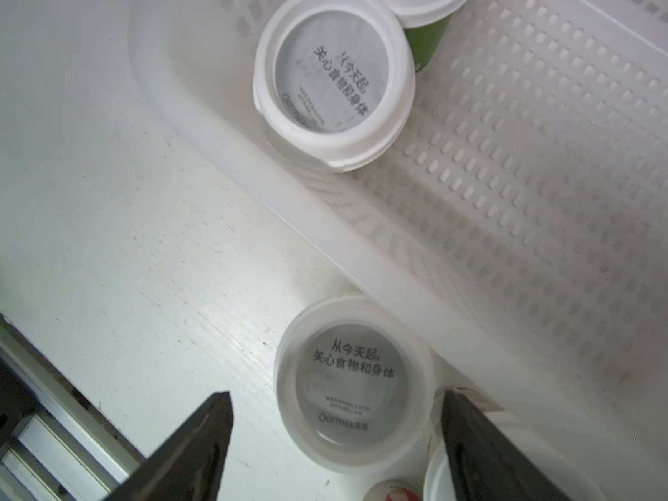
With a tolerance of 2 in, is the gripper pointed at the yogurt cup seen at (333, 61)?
No.

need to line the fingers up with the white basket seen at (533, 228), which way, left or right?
Right.

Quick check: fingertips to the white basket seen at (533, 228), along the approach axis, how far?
About 11 cm.

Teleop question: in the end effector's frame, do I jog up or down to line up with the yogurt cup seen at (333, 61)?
Up.

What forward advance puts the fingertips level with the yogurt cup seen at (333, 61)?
About 9 cm.

